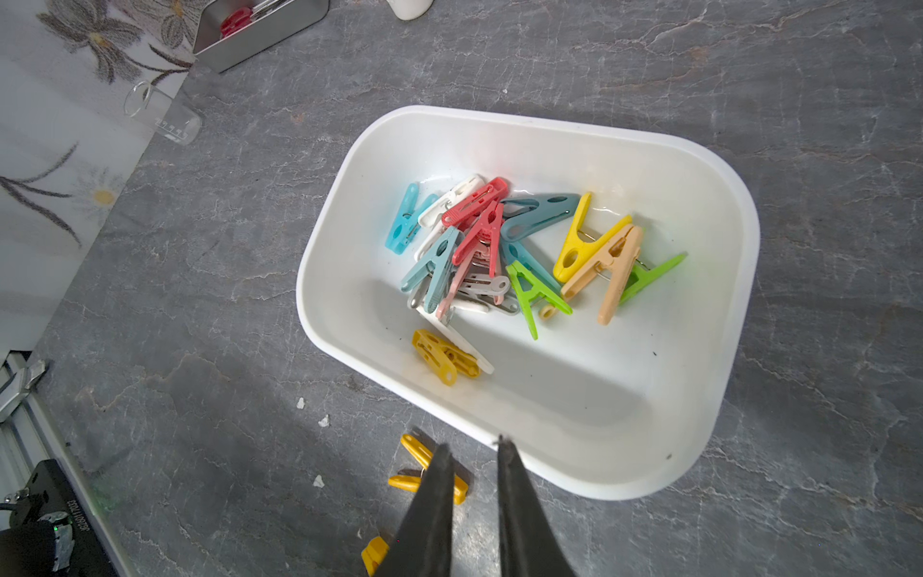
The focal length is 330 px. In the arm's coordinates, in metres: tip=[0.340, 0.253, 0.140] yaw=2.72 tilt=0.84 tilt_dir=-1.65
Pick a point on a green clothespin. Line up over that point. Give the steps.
Green clothespin: at (540, 291)
Going straight down, the gripper lands at: (528, 431)
Offset right in the image: about 0.009 m
Offset up in the image: about 0.077 m
Image right, in the arm's axes = (cos(yaw), sin(yaw)) = (cos(2.72), sin(2.72)) = (-0.912, 0.409)
Image up, in the arm's axes = (-sin(yaw), cos(yaw)) = (-0.409, -0.912)
Move = offset right * image right + offset up * image up = 0.009 * (-0.912, 0.409) + 0.077 * (-0.409, -0.912) = (-0.040, -0.067) m
New position = tip + move = (0.340, 0.253) + (-0.040, -0.067) = (0.300, 0.186) m
Length of the move = sqrt((-0.040)^2 + (-0.067)^2) = 0.078 m
Lined up to begin with (within 0.02 m)? 0.078 >= 0.02, so no
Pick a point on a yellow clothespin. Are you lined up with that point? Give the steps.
Yellow clothespin: at (402, 482)
Going straight down, the gripper lands at: (528, 431)
Offset right in the image: about -0.093 m
Offset up in the image: about -0.036 m
Image right, in the arm's axes = (cos(yaw), sin(yaw)) = (cos(2.72), sin(2.72)) = (-0.912, 0.409)
Image up, in the arm's axes = (-sin(yaw), cos(yaw)) = (-0.409, -0.912)
Move = offset right * image right + offset up * image up = -0.093 * (-0.912, 0.409) + (-0.036) * (-0.409, -0.912) = (0.100, -0.005) m
New position = tip + move = (0.340, 0.253) + (0.100, -0.005) = (0.440, 0.248) m
Length of the move = sqrt(0.100^2 + (-0.005)^2) = 0.100 m
Lined up (within 0.02 m)? 0.100 >= 0.02, so no
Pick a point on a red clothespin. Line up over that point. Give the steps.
Red clothespin: at (495, 191)
Going straight down, the gripper lands at: (528, 431)
Offset right in the image: about -0.019 m
Offset up in the image: about 0.153 m
Image right, in the arm's axes = (cos(yaw), sin(yaw)) = (cos(2.72), sin(2.72)) = (-0.912, 0.409)
Image up, in the arm's axes = (-sin(yaw), cos(yaw)) = (-0.409, -0.912)
Move = offset right * image right + offset up * image up = -0.019 * (-0.912, 0.409) + 0.153 * (-0.409, -0.912) = (-0.045, -0.147) m
New position = tip + move = (0.340, 0.253) + (-0.045, -0.147) = (0.295, 0.106) m
Length of the move = sqrt((-0.045)^2 + (-0.147)^2) = 0.154 m
Lined up to begin with (within 0.02 m)? 0.154 >= 0.02, so no
